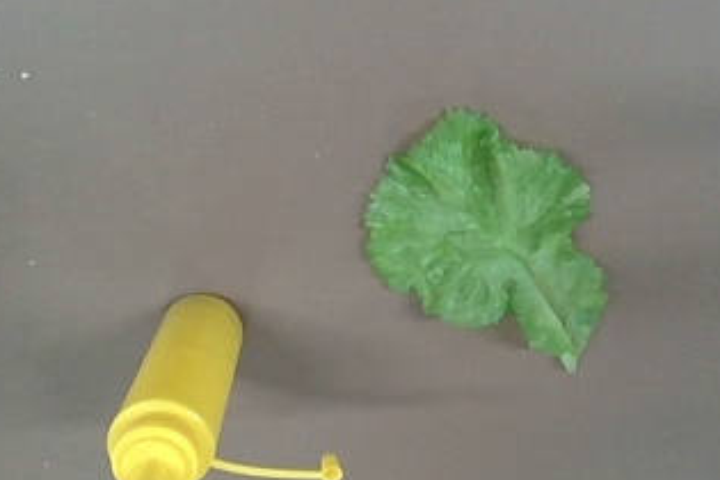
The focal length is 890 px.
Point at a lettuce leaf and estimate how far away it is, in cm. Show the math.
Pixel: (483, 234)
Edge pixels: (381, 176), (607, 290)
Span in the image = sqrt((607 - 381)^2 + (290 - 176)^2) = 253 px
Actual span ≈ 14.8 cm
Depth = focal length * actual span / span in the image = 890 * 14.8 / 253 = 52.1 cm
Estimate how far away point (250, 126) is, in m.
0.485
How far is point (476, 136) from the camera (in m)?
0.483
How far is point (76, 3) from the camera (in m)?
0.461
